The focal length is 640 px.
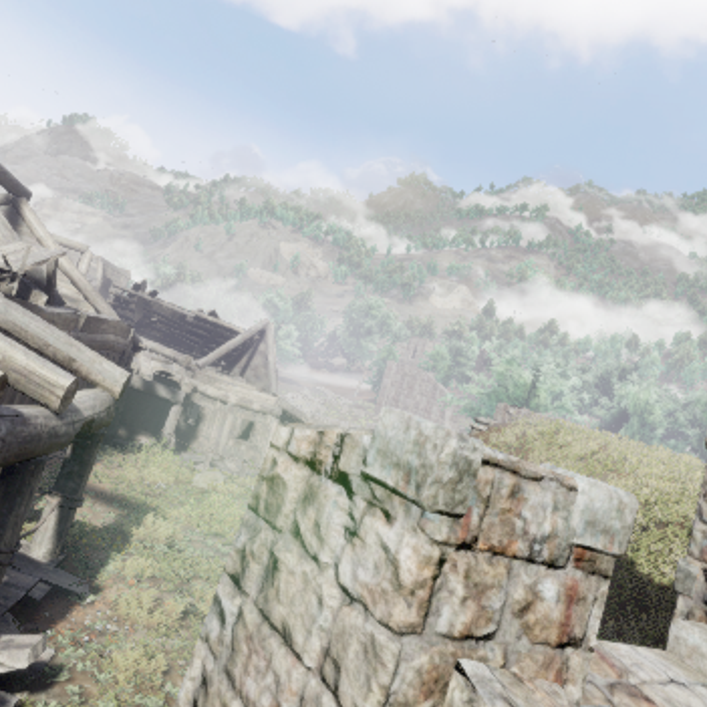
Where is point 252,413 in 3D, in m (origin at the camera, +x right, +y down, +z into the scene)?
(-4.38, 2.39, 28.83)

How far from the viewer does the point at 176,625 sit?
28.2 ft

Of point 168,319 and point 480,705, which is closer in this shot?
point 480,705

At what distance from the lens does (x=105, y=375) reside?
9.78m

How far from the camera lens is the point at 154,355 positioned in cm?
2611

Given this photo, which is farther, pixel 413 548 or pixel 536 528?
pixel 536 528

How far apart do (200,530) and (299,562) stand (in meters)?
10.3

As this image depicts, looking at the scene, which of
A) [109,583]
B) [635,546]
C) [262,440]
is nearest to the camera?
[109,583]

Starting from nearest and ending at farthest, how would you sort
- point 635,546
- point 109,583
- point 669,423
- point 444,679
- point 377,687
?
point 377,687 < point 444,679 < point 109,583 < point 635,546 < point 669,423

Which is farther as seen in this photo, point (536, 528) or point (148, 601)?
point (148, 601)

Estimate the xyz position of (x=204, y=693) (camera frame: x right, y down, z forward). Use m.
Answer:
(-0.70, 1.56, 3.36)

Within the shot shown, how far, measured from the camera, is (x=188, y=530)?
12663 mm

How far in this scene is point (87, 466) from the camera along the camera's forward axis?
9779 millimetres

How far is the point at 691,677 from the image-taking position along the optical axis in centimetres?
534

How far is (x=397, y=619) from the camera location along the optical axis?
2575 millimetres

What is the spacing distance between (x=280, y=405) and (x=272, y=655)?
26.5 m

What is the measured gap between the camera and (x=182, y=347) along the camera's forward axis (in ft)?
115

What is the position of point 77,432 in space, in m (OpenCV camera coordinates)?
(-3.42, 0.90, 8.29)

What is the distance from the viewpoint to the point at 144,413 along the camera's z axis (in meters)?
26.7

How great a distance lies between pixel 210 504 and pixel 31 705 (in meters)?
7.03

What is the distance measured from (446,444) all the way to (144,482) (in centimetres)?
1375

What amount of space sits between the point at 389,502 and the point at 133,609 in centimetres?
682

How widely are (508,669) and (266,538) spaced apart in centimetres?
122
